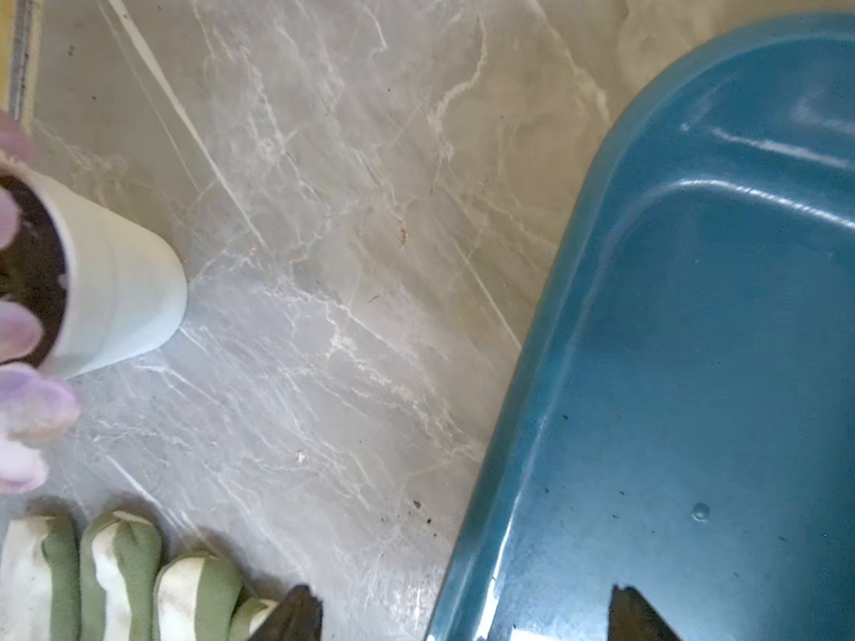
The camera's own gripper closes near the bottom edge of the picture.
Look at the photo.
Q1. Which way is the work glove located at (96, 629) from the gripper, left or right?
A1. That's left.

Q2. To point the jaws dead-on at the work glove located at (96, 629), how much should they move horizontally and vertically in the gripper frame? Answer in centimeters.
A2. The alignment correction needed for the work glove located at (96, 629) in the gripper's frame is 15.8 centimeters to the left and 10.3 centimeters down.

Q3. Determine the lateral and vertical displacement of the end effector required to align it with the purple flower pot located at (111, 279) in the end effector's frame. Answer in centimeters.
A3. It's 11.0 centimeters to the left and 4.3 centimeters up in the gripper's frame.

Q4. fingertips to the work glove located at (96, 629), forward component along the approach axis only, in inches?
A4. 2.6 inches from the fingertips.

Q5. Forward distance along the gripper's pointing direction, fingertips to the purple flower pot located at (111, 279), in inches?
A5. Roughly 3.1 inches ahead of the tips.

